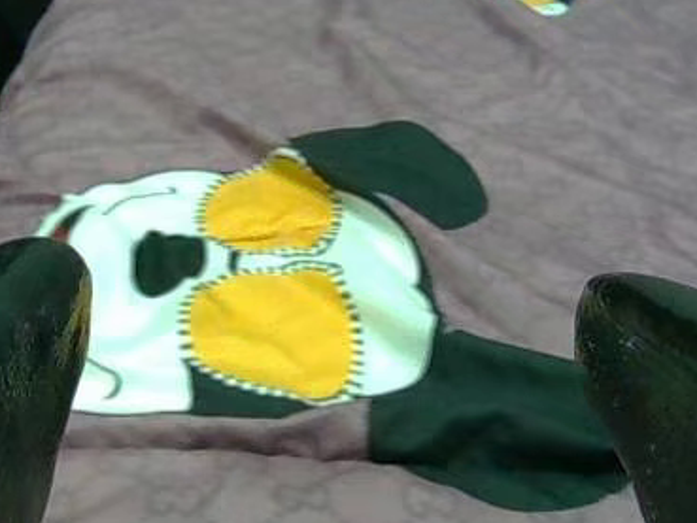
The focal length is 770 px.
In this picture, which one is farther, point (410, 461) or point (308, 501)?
point (410, 461)

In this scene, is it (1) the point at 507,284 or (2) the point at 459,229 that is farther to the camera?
(2) the point at 459,229

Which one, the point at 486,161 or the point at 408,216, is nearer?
the point at 408,216

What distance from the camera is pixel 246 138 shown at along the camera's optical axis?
40.6 centimetres

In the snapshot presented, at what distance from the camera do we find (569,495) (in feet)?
0.771

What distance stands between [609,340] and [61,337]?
2.58 inches

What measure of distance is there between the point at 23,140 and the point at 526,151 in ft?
0.893

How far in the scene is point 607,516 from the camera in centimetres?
23.1

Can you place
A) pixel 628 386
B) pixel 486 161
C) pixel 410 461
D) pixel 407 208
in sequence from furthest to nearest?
1. pixel 486 161
2. pixel 407 208
3. pixel 410 461
4. pixel 628 386

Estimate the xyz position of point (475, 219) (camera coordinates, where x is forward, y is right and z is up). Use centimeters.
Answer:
(36.1, 5.8, 1.9)

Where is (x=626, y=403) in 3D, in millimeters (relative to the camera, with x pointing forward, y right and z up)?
(92, 32, -16)

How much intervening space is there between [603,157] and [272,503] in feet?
0.920

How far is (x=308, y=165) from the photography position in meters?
0.378

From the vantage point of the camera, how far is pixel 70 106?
43.1 centimetres

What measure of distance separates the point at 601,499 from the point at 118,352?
16.8 centimetres

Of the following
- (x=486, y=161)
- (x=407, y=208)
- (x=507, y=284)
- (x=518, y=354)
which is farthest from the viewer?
(x=486, y=161)

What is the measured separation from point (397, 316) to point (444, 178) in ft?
0.366

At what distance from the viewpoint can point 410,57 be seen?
498mm

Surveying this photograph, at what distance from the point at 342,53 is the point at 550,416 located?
31.2 centimetres

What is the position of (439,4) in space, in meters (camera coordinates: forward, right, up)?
(0.572, 0.066, 0.190)

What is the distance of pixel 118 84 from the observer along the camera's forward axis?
44.9 centimetres

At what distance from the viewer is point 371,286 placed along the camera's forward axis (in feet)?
1.033

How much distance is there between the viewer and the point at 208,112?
42.3 cm
